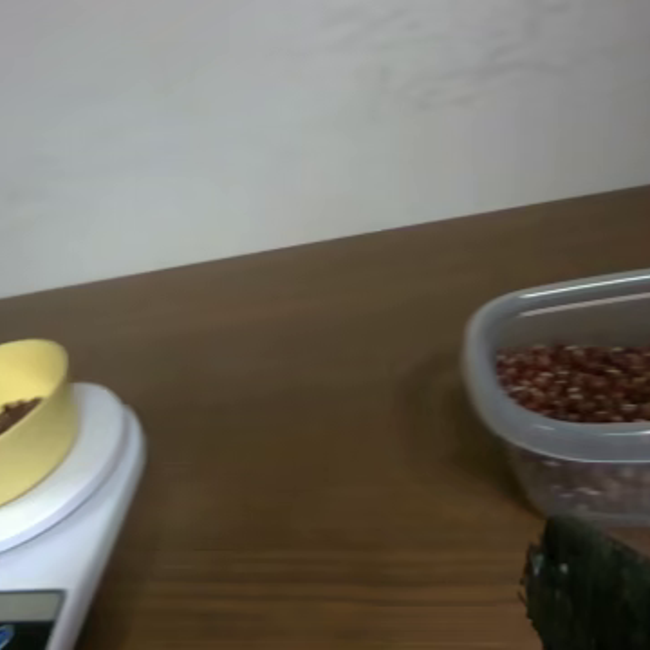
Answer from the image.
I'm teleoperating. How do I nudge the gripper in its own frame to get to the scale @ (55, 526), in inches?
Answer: 4.4 in to the left, 6.2 in down and 6.6 in forward
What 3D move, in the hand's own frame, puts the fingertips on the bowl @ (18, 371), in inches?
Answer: 6.4 in to the left, 4.7 in down and 10.6 in forward
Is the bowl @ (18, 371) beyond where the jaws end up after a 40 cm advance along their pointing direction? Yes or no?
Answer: no
